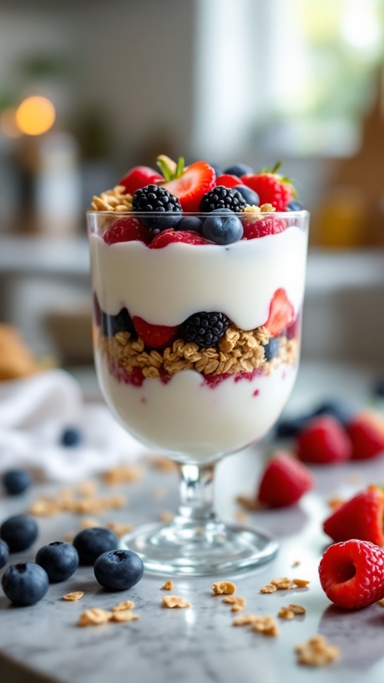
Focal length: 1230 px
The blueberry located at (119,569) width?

About 1.8 centimeters.

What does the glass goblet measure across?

About 8.0 centimeters.

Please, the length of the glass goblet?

About 14.1 centimeters.

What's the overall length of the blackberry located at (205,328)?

About 1.9 centimeters.

